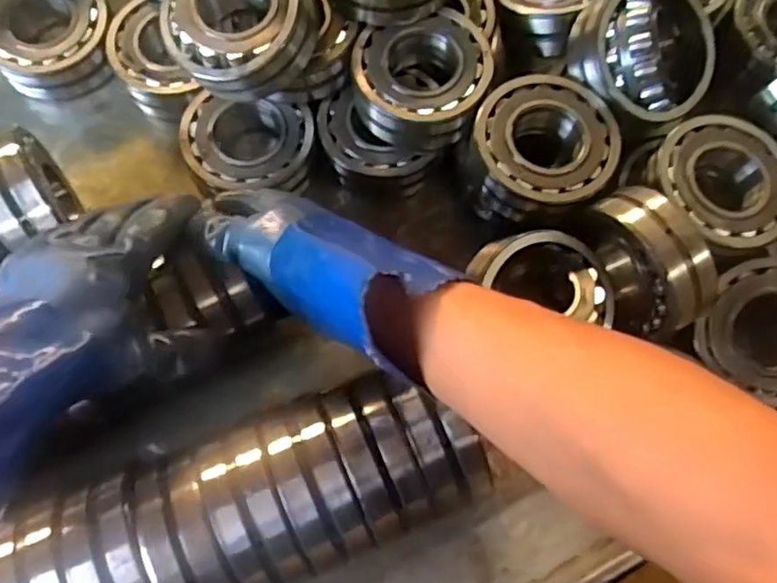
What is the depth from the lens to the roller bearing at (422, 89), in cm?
56.1
